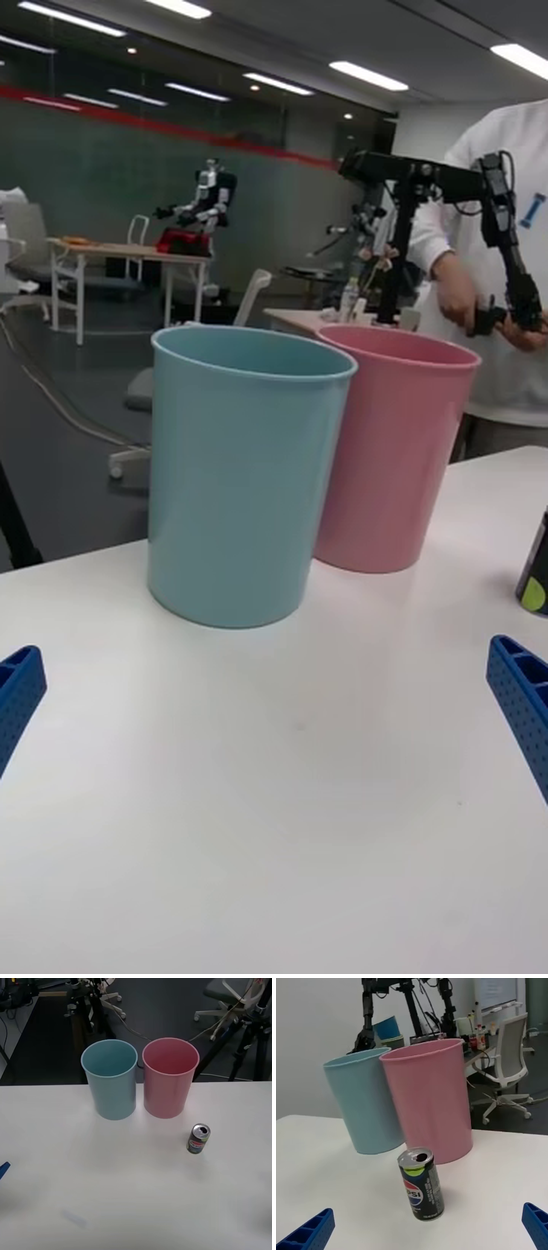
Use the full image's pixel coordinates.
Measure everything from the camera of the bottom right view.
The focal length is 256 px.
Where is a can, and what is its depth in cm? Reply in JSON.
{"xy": [421, 1184], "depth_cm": 35.7}
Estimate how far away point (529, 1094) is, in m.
3.013
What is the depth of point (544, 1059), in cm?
423.0
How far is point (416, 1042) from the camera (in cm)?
108.6
